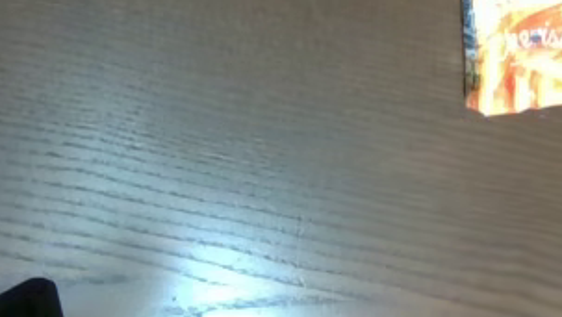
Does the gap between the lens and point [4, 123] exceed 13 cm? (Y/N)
Y
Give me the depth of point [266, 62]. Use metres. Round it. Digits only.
0.28
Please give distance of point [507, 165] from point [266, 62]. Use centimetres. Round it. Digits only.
14
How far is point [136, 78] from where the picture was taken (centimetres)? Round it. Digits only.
27
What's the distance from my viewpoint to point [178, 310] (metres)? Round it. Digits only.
0.31
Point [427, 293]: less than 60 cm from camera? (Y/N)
Y
